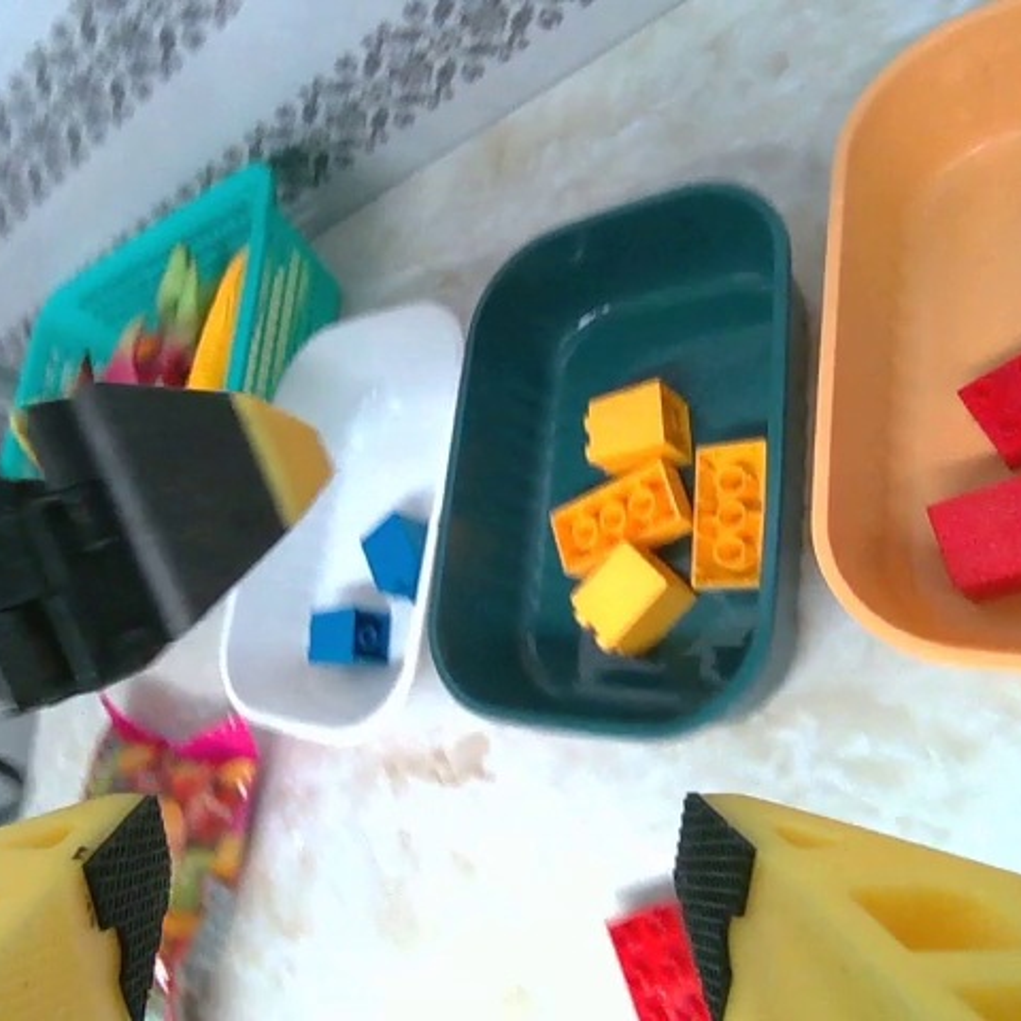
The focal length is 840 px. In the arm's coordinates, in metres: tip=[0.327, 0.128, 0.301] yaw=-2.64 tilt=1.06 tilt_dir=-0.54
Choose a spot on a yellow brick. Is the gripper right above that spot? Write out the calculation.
Yellow brick: at (634, 596)
Spot straight below the gripper: (968, 857)
Gap right in the picture ≈ -0.098 m
Gap up in the picture ≈ 0.110 m
Picture right, in the arm's axes = (cos(yaw), sin(yaw)) = (cos(-2.64), sin(-2.64)) = (-0.877, -0.481)
Picture up, in the arm's axes = (-sin(yaw), cos(yaw)) = (0.481, -0.877)
Move = gap right * picture right + gap up * picture up = -0.098 * (-0.877, -0.481) + 0.110 * (0.481, -0.877) = (0.139, -0.049) m
New position = tip + move = (0.327, 0.128) + (0.139, -0.049) = (0.466, 0.079) m
Length of the move = sqrt(0.139^2 + (-0.049)^2) = 0.147 m
Lined up (within 0.02 m)? 0.147 >= 0.02, so no
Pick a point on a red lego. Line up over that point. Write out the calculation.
Red lego: at (1017, 532)
Spot straight below the gripper: (968, 857)
Gap right in the picture ≈ 0.044 m
Gap up in the picture ≈ 0.101 m
Picture right, in the arm's axes = (cos(yaw), sin(yaw)) = (cos(-2.64), sin(-2.64)) = (-0.877, -0.481)
Picture up, in the arm's axes = (-sin(yaw), cos(yaw)) = (0.481, -0.877)
Move = gap right * picture right + gap up * picture up = 0.044 * (-0.877, -0.481) + 0.101 * (0.481, -0.877) = (0.010, -0.110) m
New position = tip + move = (0.327, 0.128) + (0.010, -0.110) = (0.337, 0.018) m
Length of the move = sqrt(0.010^2 + (-0.110)^2) = 0.110 m
Already lined up (within 0.02 m)? 0.110 >= 0.02, so no
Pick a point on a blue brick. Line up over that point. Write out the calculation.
Blue brick: at (392, 551)
Spot straight below the gripper: (968, 857)
Gap right in the picture ≈ -0.244 m
Gap up in the picture ≈ 0.168 m
Picture right, in the arm's axes = (cos(yaw), sin(yaw)) = (cos(-2.64), sin(-2.64)) = (-0.877, -0.481)
Picture up, in the arm's axes = (-sin(yaw), cos(yaw)) = (0.481, -0.877)
Move = gap right * picture right + gap up * picture up = -0.244 * (-0.877, -0.481) + 0.168 * (0.481, -0.877) = (0.295, -0.030) m
New position = tip + move = (0.327, 0.128) + (0.295, -0.030) = (0.622, 0.098) m
Length of the move = sqrt(0.295^2 + (-0.030)^2) = 0.297 m
Already lined up (within 0.02 m)? 0.297 >= 0.02, so no
